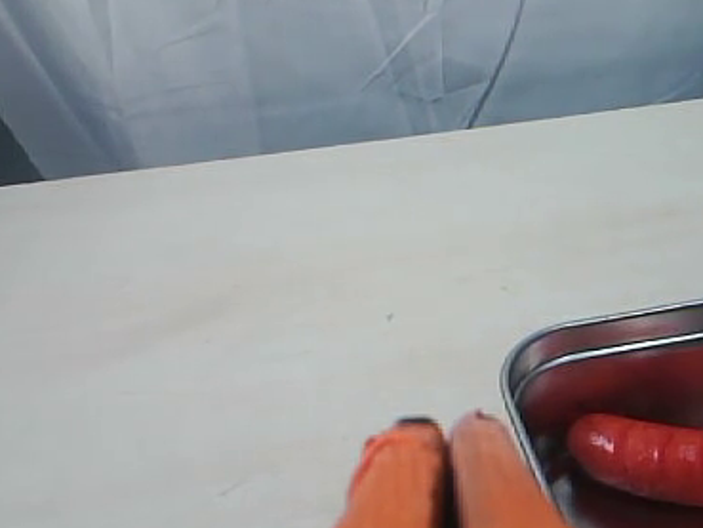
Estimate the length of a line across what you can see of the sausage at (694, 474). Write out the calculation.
True size ≈ 2.7 cm
Endpoints: (691, 503), (699, 429)
Size in the image = sqrt((699 - 691)^2 + (503 - 429)^2) = 74 px
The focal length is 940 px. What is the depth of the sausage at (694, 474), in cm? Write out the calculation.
Distance = focal length * true size / size in the image = 940 * 2.7 / 74 = 34.3 cm
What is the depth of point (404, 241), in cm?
55.6
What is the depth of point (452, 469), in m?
0.099
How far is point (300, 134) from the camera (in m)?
0.757
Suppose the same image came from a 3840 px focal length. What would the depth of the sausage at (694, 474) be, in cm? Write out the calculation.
Distance = focal length * true size / size in the image = 3840 * 2.7 / 74 = 140.1 cm
